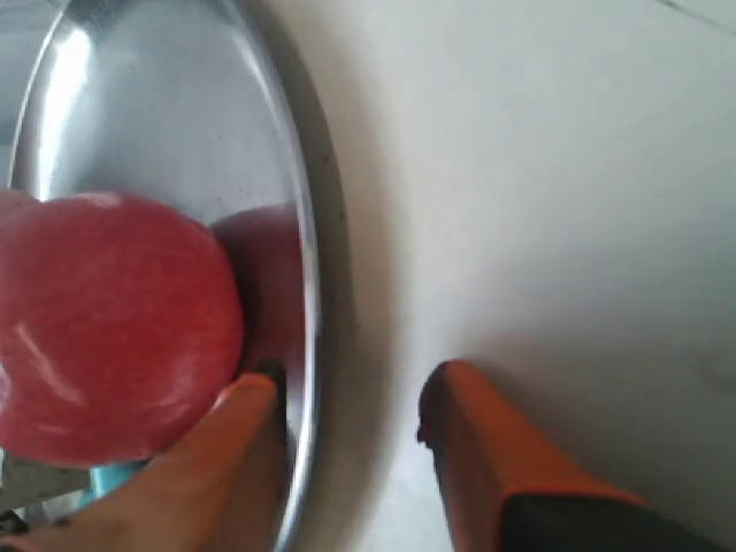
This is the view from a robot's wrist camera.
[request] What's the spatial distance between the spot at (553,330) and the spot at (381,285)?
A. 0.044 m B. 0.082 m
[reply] A
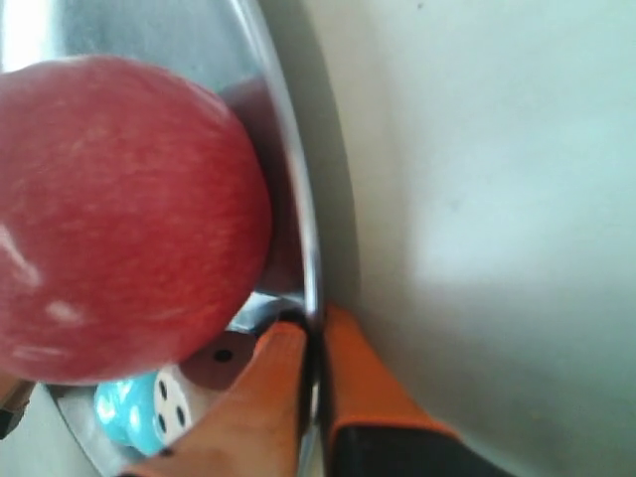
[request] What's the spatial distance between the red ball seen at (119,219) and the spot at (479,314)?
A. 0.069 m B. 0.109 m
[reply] A
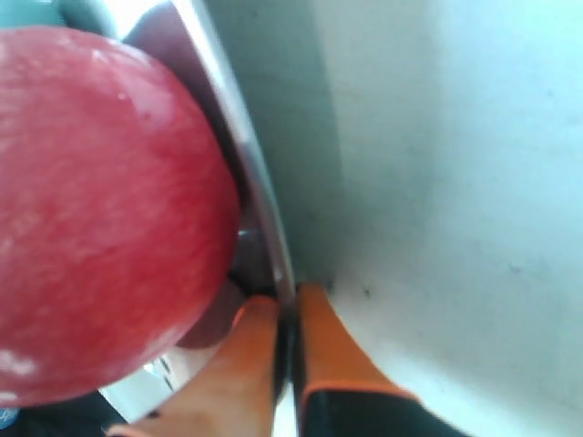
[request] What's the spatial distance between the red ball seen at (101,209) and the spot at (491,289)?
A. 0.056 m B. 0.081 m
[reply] B
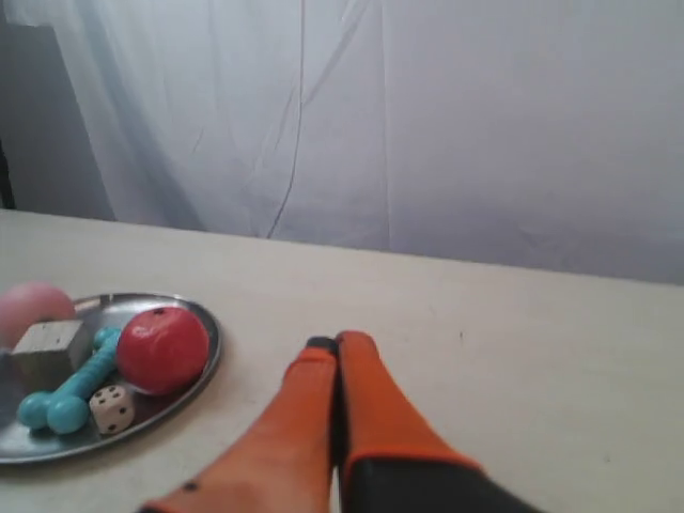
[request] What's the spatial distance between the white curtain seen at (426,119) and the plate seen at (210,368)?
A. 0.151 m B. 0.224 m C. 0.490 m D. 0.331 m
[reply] C
